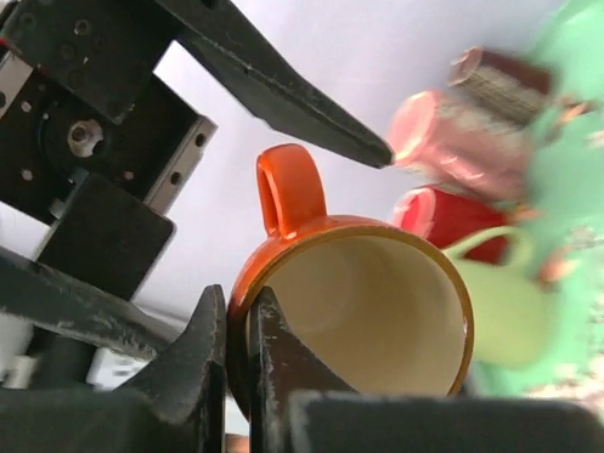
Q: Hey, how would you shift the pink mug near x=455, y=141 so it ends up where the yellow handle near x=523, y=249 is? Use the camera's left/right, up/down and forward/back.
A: Right 1.5 in; down 4.0 in; back 2.1 in
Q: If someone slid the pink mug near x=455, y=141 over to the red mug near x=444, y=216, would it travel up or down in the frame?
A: Down
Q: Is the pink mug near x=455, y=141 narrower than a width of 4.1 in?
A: Yep
